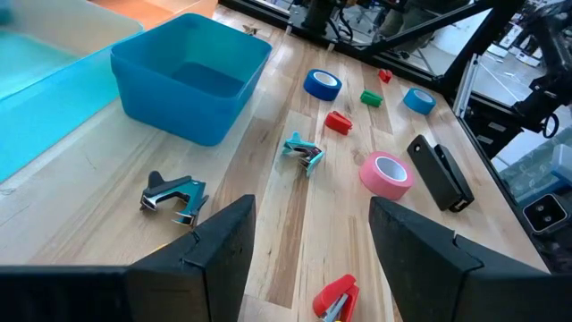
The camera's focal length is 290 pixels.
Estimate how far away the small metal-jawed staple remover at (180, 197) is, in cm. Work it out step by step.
Physical span: about 4.6 cm
Edges: (147, 185), (202, 206)
Span in pixels = sqrt((202 - 147)^2 + (206 - 185)^2) = 59 px
Distance from the camera = focal length * physical span / span in pixels = 290 * 4.6 / 59 = 22.6 cm
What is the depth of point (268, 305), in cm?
21.3
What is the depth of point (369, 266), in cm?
26.9
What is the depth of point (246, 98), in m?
0.358
